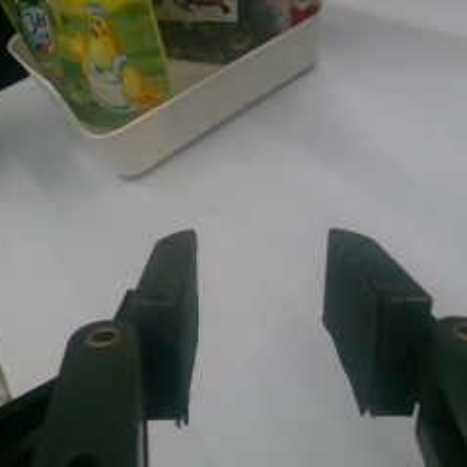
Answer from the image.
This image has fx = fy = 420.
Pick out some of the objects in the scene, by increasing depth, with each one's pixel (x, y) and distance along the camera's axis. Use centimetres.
- green yellow snack box: [107, 61]; 29.6 cm
- white plastic tray: [207, 94]; 32.1 cm

